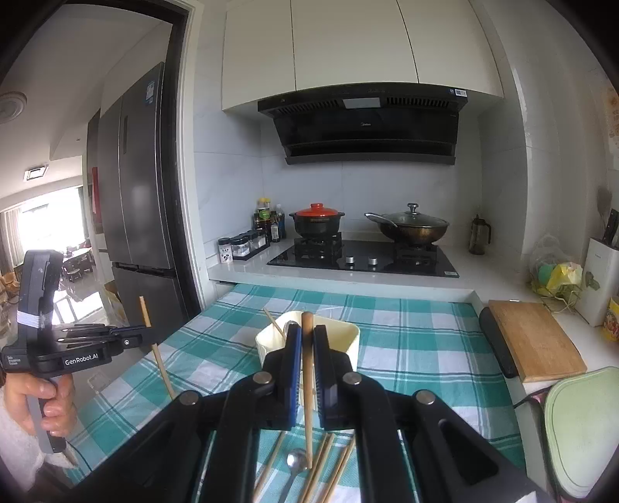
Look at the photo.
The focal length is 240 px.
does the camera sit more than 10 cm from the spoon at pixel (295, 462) yes
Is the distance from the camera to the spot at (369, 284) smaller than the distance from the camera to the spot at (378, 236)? yes
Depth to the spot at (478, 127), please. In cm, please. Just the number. 84.4
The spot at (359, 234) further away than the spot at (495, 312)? yes
